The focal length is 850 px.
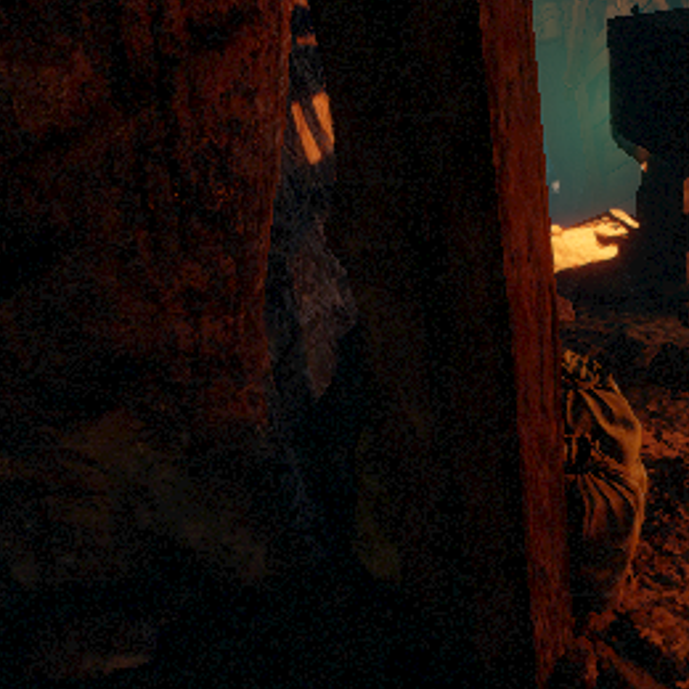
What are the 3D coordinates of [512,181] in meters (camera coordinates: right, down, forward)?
(0.37, -0.34, 1.83)

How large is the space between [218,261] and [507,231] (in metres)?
1.23

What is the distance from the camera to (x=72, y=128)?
2.47 m

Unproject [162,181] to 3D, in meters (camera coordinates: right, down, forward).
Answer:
(-0.51, -0.45, 2.63)

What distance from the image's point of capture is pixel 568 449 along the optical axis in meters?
2.57

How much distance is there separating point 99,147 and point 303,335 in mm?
2183

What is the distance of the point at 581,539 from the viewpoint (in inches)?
97.2

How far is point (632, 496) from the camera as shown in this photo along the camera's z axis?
8.33 ft

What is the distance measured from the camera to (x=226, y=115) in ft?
8.76

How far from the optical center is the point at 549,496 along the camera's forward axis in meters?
2.18

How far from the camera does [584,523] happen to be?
2.46 metres

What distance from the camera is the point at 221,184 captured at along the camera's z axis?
2.73 metres

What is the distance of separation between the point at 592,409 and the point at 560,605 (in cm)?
76

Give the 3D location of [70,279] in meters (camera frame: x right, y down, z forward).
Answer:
(-0.78, -0.17, 2.63)

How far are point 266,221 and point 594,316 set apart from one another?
2629mm

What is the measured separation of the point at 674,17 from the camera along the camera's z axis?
18.4ft

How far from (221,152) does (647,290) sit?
149 inches

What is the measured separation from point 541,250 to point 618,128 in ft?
13.9
